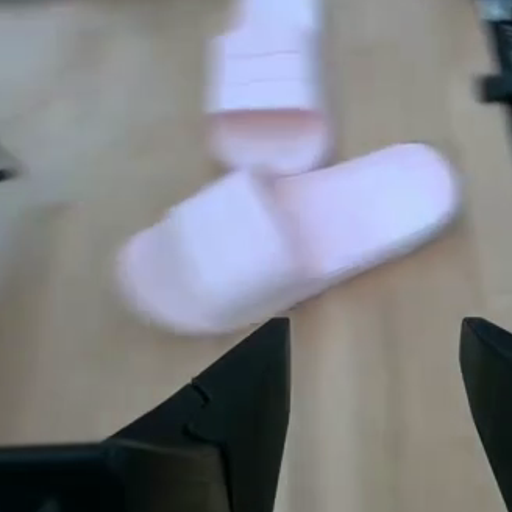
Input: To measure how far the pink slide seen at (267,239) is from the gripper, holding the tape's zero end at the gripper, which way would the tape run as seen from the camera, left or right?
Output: left
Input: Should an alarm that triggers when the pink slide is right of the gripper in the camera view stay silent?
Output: yes
